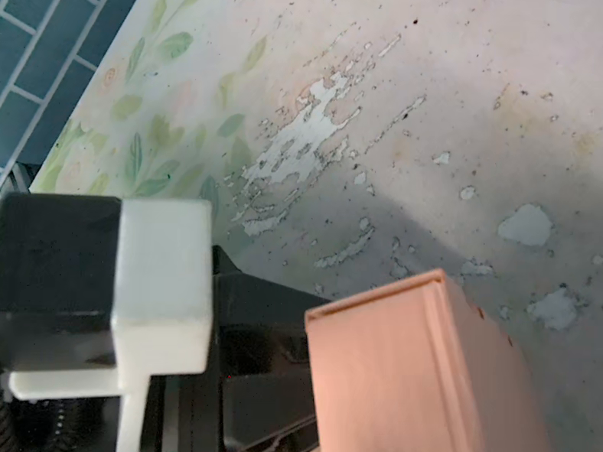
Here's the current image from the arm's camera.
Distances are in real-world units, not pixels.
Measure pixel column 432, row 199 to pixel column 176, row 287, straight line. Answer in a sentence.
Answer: The 3D distance between pixel column 432, row 199 and pixel column 176, row 287 comes to 17.4 centimetres.
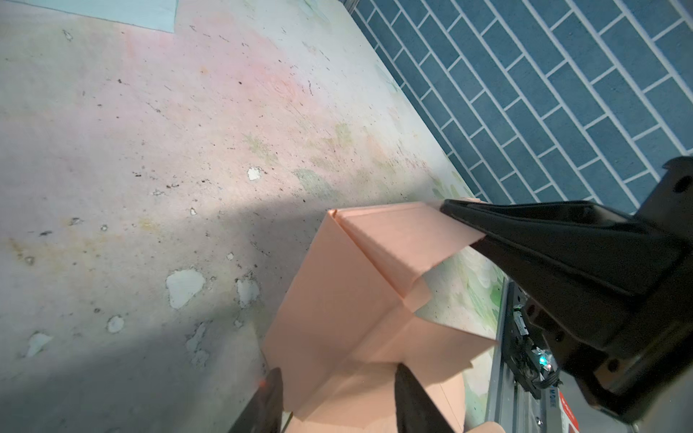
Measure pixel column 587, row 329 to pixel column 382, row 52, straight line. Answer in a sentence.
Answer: The 3D distance between pixel column 587, row 329 and pixel column 382, row 52 comes to 77.6 centimetres.
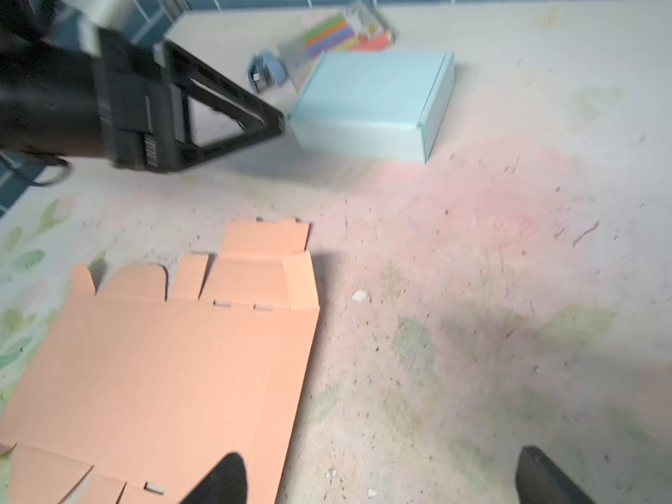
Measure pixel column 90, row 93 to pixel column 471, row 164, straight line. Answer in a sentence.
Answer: The 3D distance between pixel column 90, row 93 and pixel column 471, row 164 comes to 28.7 centimetres.
